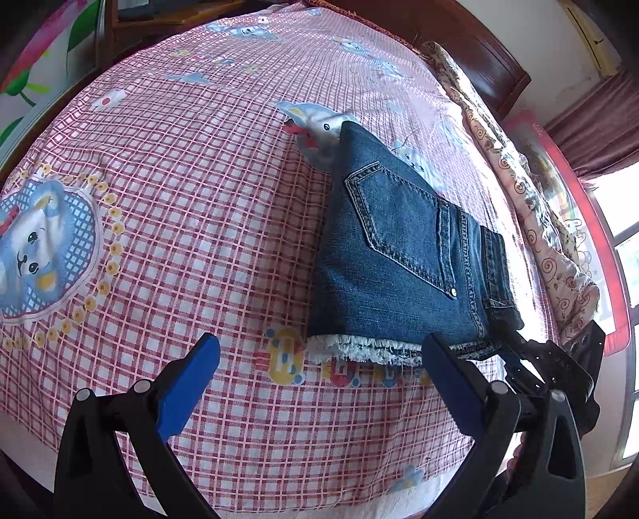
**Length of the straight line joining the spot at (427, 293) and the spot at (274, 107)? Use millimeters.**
263 mm

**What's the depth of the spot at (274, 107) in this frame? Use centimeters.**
24.5 cm

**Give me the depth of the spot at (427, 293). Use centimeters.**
19.4 cm

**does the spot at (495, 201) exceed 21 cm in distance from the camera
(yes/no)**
Yes

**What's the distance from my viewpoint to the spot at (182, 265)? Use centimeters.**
14.9 cm

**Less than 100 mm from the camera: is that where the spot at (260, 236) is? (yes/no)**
No

